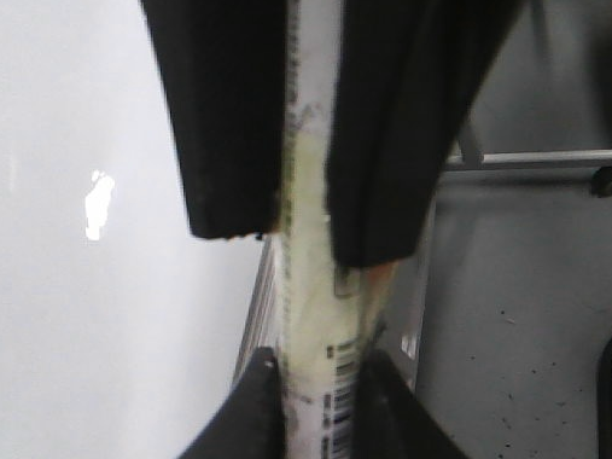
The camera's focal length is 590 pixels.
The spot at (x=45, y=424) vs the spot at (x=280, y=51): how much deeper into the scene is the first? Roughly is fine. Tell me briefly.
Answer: Around 164 mm deeper.
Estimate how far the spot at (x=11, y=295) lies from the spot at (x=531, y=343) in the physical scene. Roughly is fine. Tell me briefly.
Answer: It comes to 962 mm.
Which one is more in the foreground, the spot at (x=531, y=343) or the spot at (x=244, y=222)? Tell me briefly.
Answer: The spot at (x=244, y=222), it seems.
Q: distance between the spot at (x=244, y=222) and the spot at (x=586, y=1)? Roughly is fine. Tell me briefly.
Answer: Best guess: 1445 mm.
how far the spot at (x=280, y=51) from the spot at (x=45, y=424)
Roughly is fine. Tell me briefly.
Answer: Roughly 215 mm.
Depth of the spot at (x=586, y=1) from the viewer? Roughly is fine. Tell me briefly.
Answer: 1294 mm.
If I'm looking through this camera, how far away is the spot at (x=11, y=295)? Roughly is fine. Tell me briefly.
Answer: I'd estimate 244 mm.
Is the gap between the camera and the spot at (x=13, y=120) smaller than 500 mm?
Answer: yep
